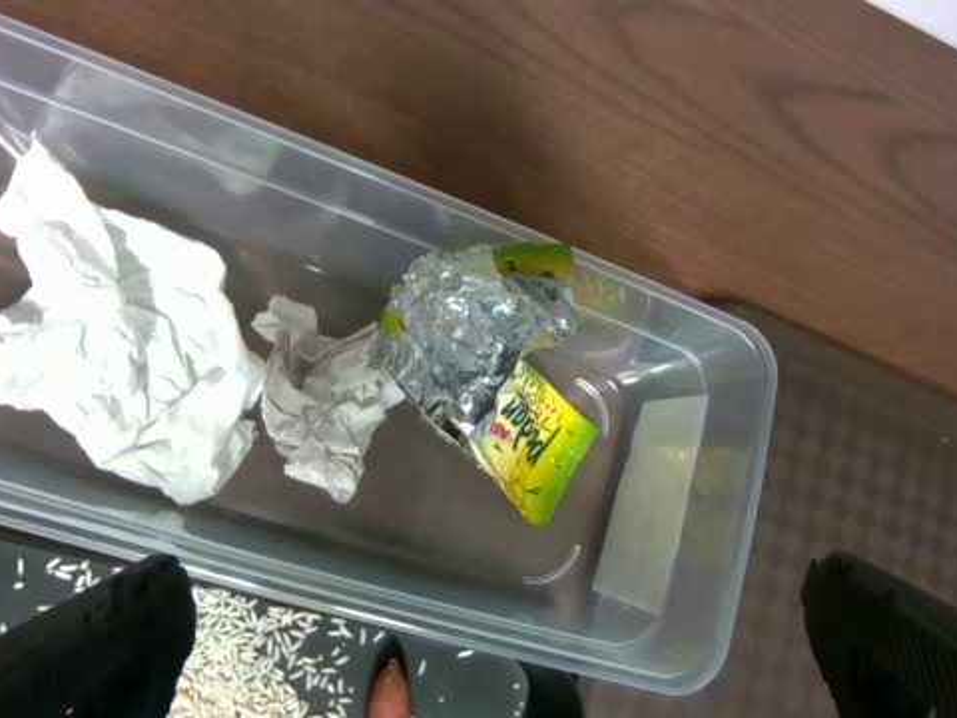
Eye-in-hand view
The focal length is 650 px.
fingertips to the yellow-green snack wrapper near (533, 437), forward component along the gripper's axis only in centimeters? -> approx. 18.0 cm
What lateral correction lines the TCP up with the yellow-green snack wrapper near (533, 437) in centimeters? -> right 1.8 cm
